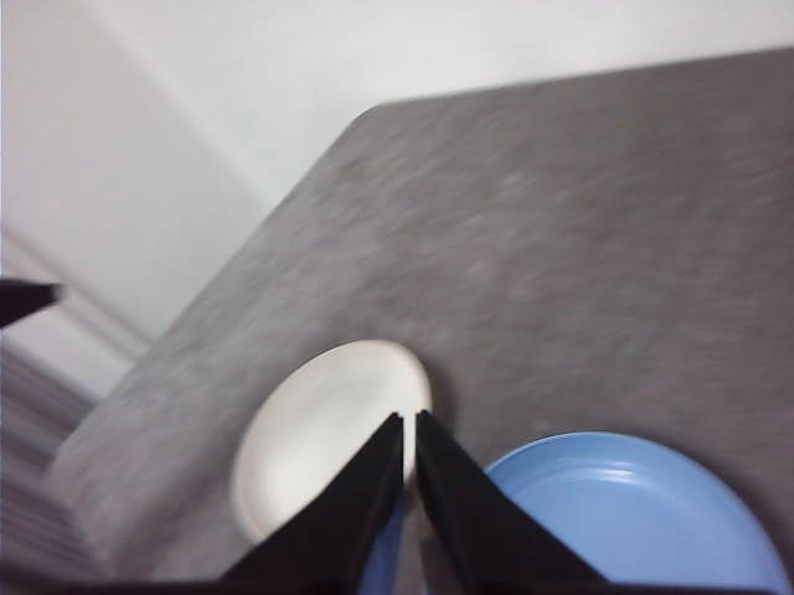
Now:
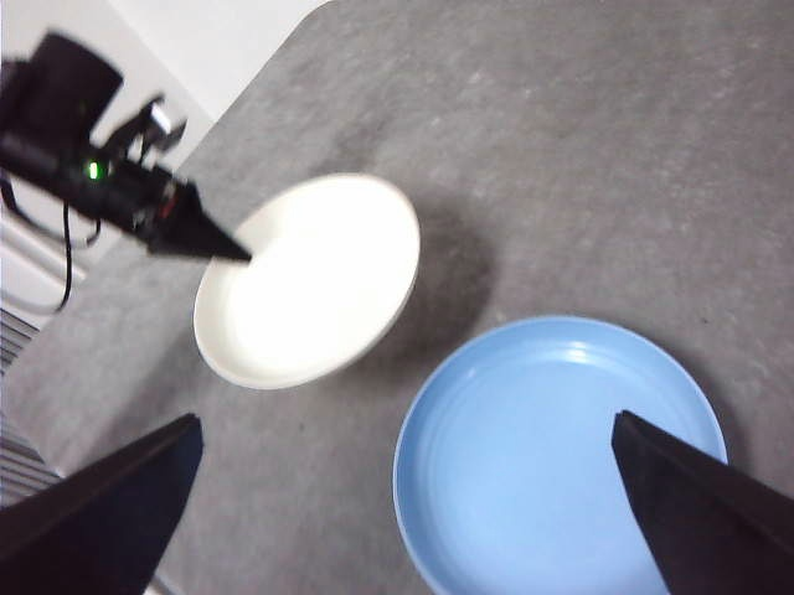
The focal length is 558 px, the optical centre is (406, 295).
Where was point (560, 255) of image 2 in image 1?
[601, 361]
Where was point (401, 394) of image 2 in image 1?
hidden
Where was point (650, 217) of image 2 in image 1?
[694, 325]
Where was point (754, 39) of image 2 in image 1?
[792, 147]
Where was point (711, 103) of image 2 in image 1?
[751, 210]
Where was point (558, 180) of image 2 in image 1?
[598, 283]
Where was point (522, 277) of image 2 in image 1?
[564, 382]
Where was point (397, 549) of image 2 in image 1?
out of view
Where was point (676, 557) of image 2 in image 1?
on the gripper
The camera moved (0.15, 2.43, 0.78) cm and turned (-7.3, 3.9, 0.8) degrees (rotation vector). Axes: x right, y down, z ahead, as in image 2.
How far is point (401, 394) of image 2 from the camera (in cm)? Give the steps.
Match in image 1: hidden, so can't triangulate
Estimated depth ≈ 43.4 cm
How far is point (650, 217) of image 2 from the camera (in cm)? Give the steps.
Match in image 1: (694, 325)
Lens distortion: small
Without the rotation = (694, 325) rotated by (7.3, -3.9, -0.8) degrees = (648, 250)
Disparity in y = 250 − 217 = 33 px
Pixels from centre = 250 − 295 = -45 px
Depth = (focal length × move down − pixels from centre × move ahead) ÷ disparity = (558 × 2.43 − (-45) × 0.78) ÷ 33 = (1355.94 − (-35.1)) ÷ 33 = 1391.04 ÷ 33 = 42.2 cm
